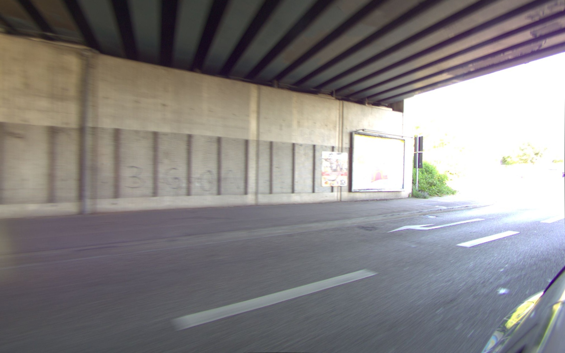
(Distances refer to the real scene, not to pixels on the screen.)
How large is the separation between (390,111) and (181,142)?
10.7m

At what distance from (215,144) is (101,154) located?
11.4ft

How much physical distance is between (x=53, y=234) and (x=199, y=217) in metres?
3.29

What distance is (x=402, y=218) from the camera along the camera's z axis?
992 cm

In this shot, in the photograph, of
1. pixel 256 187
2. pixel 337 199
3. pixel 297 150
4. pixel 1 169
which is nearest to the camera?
pixel 1 169

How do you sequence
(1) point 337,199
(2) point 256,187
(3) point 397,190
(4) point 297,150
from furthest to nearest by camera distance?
(3) point 397,190 > (1) point 337,199 > (4) point 297,150 > (2) point 256,187

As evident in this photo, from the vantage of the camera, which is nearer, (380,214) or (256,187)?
(380,214)

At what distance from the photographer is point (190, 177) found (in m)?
9.82

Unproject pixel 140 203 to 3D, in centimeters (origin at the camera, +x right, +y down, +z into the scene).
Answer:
(-431, 90, 908)

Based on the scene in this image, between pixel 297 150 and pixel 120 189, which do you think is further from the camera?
pixel 297 150

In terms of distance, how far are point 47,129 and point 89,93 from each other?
4.66ft

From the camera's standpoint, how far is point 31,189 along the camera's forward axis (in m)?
7.74

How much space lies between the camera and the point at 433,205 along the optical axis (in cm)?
1213

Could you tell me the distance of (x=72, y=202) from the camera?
26.8 ft

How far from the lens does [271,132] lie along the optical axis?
11.5 m

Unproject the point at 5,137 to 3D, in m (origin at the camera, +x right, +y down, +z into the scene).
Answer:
(-6.95, -0.87, 7.44)

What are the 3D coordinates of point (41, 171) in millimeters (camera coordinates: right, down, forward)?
(-6363, -42, 7822)

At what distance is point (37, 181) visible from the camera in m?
7.79

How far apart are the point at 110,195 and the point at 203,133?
3.38 metres

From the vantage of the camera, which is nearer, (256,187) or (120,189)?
(120,189)

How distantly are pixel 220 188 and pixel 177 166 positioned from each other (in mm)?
1667

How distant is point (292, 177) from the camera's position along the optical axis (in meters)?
12.0

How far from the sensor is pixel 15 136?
754 centimetres
